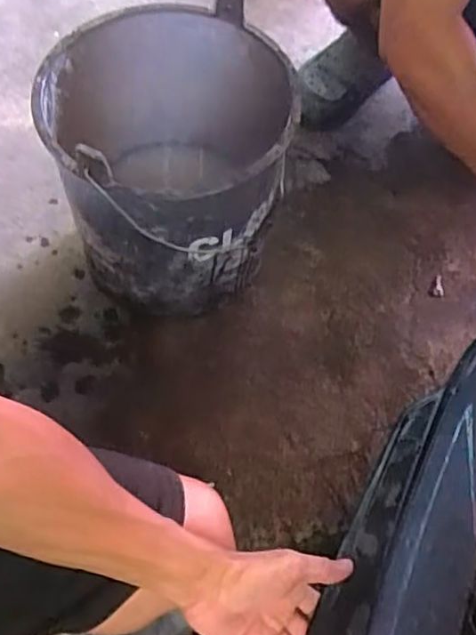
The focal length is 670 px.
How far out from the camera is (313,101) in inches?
43.73

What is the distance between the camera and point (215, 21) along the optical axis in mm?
832

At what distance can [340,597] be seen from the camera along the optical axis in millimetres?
587

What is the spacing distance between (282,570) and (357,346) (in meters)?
0.446

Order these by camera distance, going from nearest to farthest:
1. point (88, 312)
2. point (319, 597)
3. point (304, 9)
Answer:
point (319, 597) < point (88, 312) < point (304, 9)

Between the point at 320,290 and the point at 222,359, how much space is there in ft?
0.583

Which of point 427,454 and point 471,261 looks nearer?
point 427,454

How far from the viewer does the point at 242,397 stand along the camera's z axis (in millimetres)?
879

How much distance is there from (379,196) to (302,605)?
25.65 inches

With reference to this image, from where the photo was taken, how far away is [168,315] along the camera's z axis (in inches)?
36.14

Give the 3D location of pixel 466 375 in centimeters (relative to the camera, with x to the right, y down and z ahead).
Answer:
(22.7, 5.8, 67.2)

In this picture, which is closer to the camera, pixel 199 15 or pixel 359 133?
pixel 199 15

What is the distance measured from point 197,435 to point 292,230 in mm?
358

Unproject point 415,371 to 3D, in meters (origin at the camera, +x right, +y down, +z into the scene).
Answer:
(0.239, 0.073, 0.904)

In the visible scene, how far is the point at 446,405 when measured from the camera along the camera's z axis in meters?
0.667

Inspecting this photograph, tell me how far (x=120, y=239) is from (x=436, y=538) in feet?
1.508

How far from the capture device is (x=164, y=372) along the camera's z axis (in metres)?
0.892

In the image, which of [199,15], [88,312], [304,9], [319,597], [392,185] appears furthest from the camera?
[304,9]

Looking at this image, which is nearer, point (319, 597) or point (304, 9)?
point (319, 597)

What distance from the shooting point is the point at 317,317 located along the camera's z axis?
0.943 metres

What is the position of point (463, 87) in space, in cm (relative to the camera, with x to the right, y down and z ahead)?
(23.5, -23.9, 71.0)

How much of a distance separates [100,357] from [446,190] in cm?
60.4

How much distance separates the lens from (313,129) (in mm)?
1089
